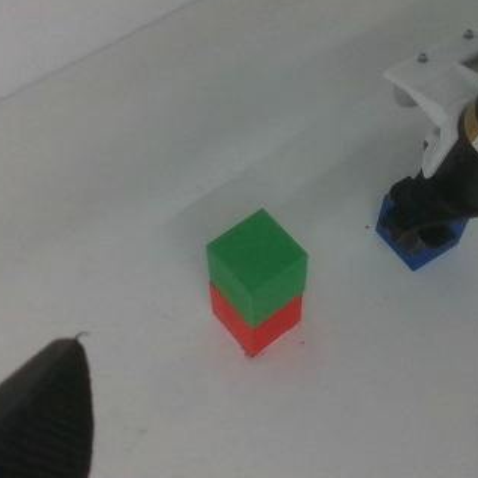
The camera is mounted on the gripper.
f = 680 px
In the real world, how wide is the green cube @ <257, 258>?
6.4 centimeters.
what is distance of the green cube @ <257, 258> to the camera
45.7 centimeters.
